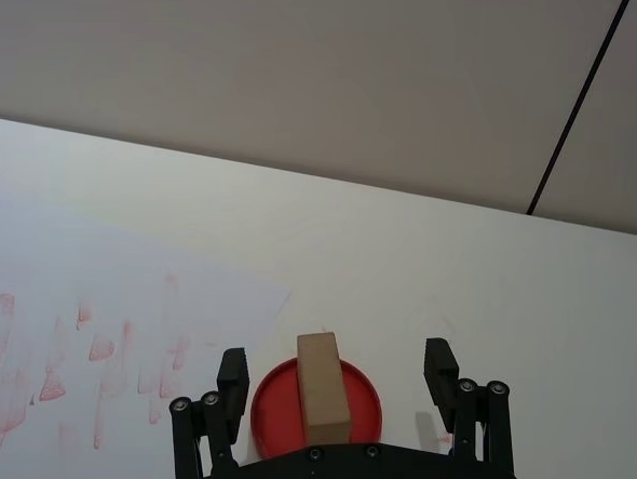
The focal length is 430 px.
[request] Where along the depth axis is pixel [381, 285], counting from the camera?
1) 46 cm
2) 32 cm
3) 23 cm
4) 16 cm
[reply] 2
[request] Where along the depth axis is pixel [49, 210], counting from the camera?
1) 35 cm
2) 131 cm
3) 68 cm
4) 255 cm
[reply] 1
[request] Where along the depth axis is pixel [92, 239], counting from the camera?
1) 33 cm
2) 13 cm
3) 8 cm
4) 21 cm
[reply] 1
